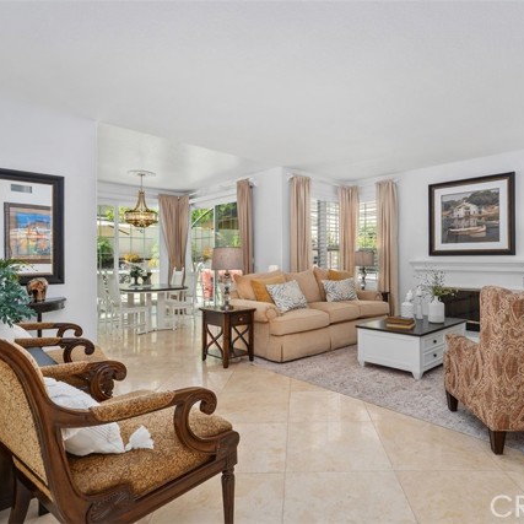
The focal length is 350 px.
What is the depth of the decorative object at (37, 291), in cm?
337.0
